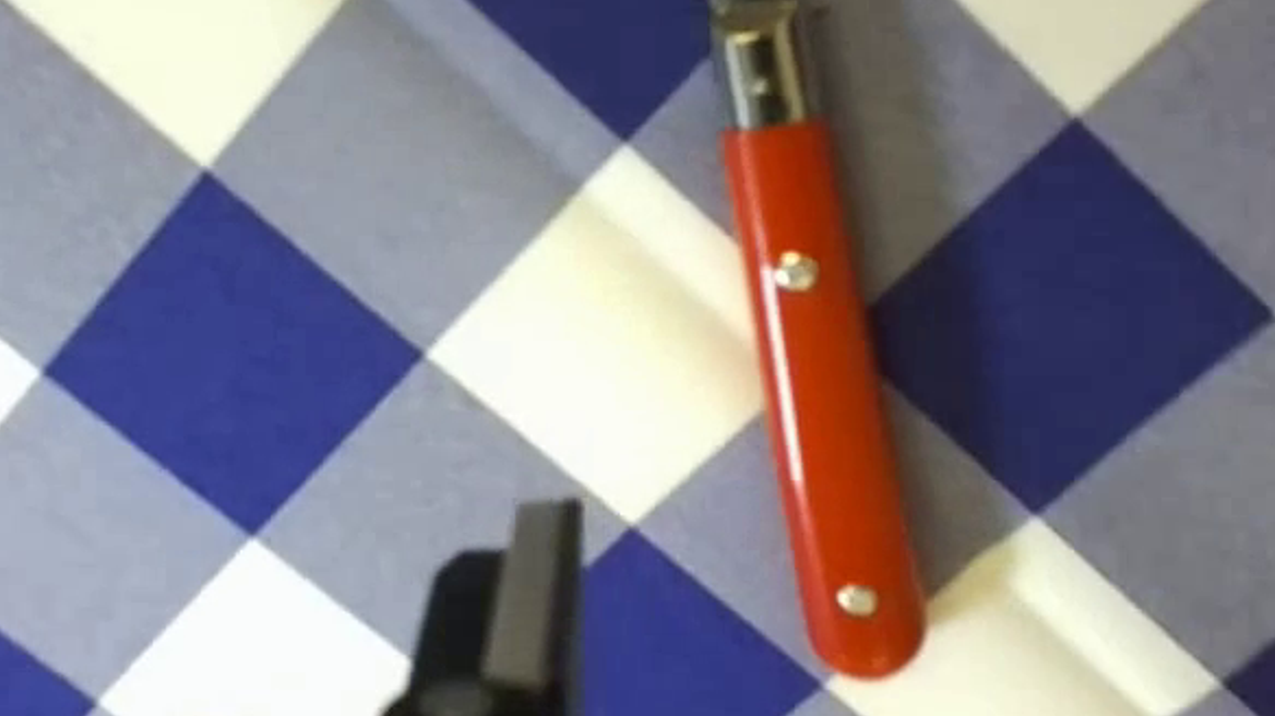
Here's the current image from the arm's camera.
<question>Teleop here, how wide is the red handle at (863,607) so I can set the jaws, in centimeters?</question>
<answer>1.6</answer>
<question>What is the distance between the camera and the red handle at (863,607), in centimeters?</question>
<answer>23.7</answer>
